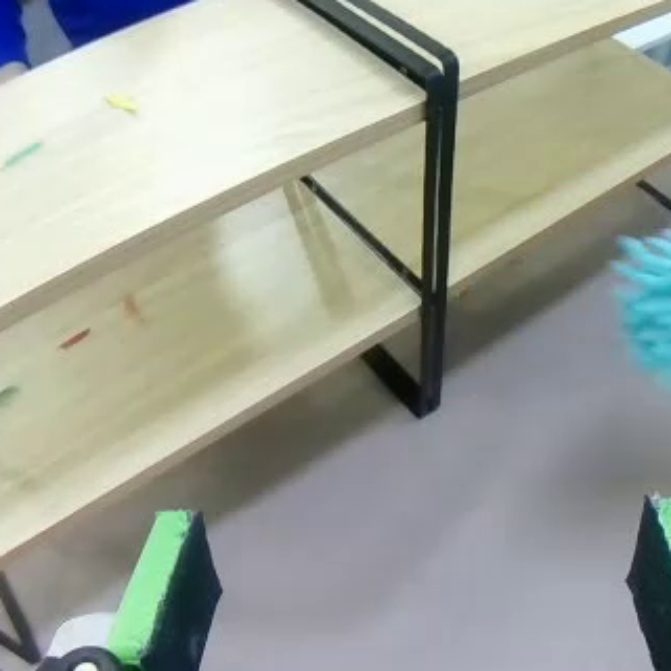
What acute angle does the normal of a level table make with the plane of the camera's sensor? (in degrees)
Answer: 54°
